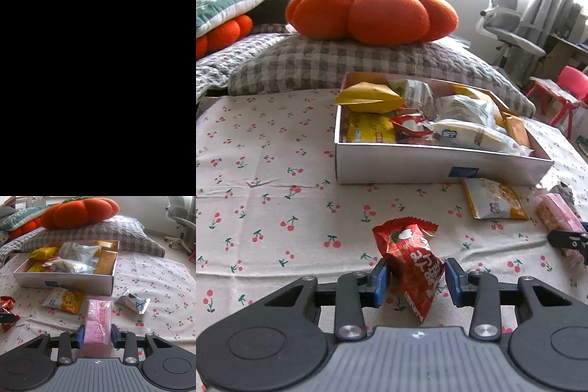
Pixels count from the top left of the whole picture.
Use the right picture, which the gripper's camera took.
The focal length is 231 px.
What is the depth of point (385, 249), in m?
0.140
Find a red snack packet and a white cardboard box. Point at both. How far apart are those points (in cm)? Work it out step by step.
Red snack packet: at (412, 257), depth ≈ 13.1 cm
White cardboard box: at (407, 167), depth ≈ 21.0 cm
Gap across the image ≈ 6.7 cm
Depth gap = 21.0 - 13.1 = 7.9 cm
Straight-line distance = √(gap across the image² + depth gap²) = √(6.7² + 7.9²) = 10.4 cm
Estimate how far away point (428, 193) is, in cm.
22.6
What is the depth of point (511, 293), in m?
0.089
